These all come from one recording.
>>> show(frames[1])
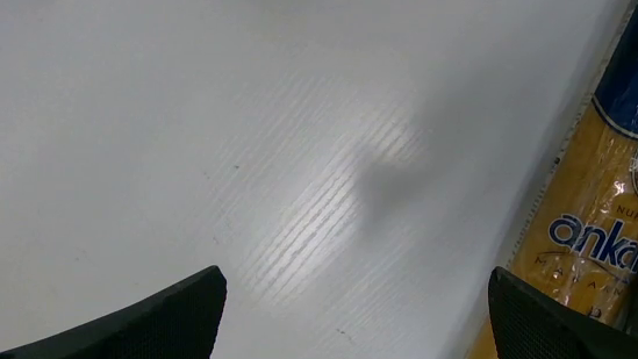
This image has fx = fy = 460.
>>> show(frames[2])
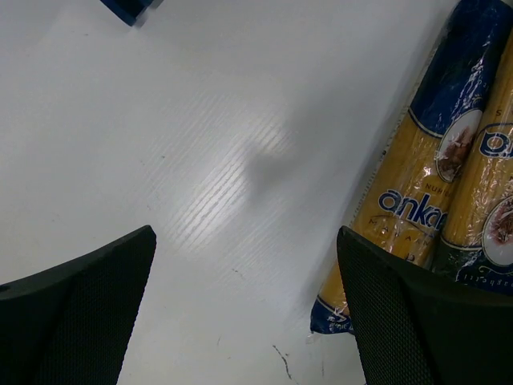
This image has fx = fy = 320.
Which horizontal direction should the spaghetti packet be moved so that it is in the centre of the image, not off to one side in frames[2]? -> left
